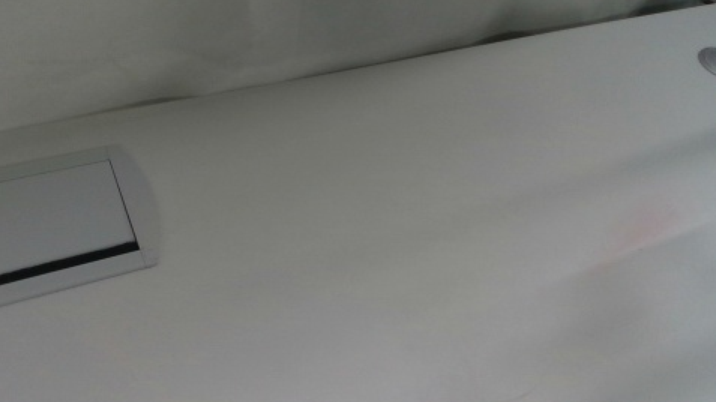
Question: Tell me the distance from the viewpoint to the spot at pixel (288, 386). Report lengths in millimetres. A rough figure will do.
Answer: 437 millimeters.

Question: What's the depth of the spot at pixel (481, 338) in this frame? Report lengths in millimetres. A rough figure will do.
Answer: 471 millimeters.

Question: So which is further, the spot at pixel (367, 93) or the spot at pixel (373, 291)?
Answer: The spot at pixel (367, 93).

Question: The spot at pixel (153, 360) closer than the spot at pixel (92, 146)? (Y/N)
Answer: Y.

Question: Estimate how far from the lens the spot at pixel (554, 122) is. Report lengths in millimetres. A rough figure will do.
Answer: 590 millimeters.

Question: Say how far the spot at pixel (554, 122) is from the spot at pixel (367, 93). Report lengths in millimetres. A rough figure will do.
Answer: 162 millimeters.

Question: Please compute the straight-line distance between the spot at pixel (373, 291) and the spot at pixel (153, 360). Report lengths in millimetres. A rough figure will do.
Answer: 156 millimeters.

